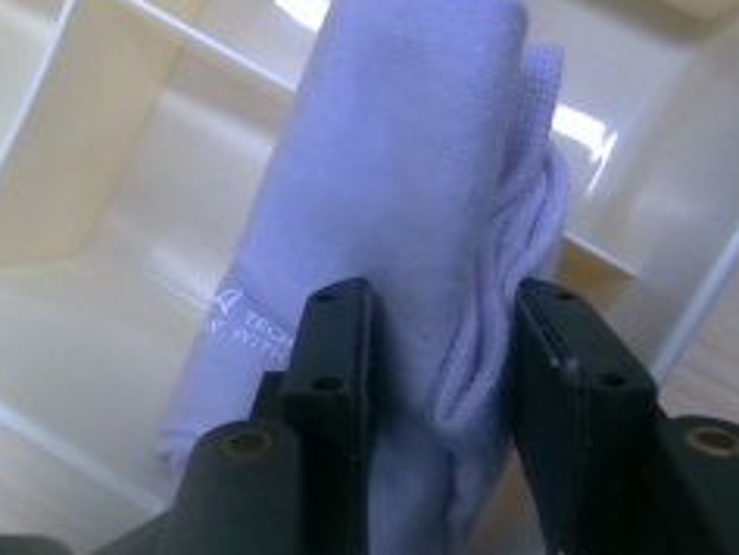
> So how far away from us is the point at (x=647, y=191) in this picture?
Around 140 millimetres
> Checking: how far is the folded lilac cloth seen at (x=406, y=204) from my camera right now?
Around 94 millimetres
> Work out how far the point at (x=216, y=85) is from the camera's viewpoint.
Around 172 millimetres
